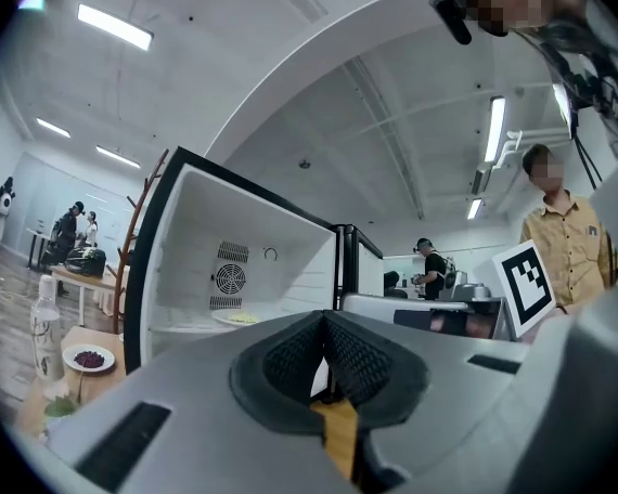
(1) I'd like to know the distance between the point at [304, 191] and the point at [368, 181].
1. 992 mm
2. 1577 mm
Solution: 2
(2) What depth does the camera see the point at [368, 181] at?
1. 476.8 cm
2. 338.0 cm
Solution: 2
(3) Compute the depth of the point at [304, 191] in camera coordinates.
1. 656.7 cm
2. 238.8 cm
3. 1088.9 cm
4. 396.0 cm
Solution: 4
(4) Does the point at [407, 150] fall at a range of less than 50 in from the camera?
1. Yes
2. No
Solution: 2
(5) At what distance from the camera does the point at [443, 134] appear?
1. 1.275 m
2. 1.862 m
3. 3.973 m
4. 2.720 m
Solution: 2
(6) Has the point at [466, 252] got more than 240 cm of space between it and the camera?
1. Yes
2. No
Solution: 1
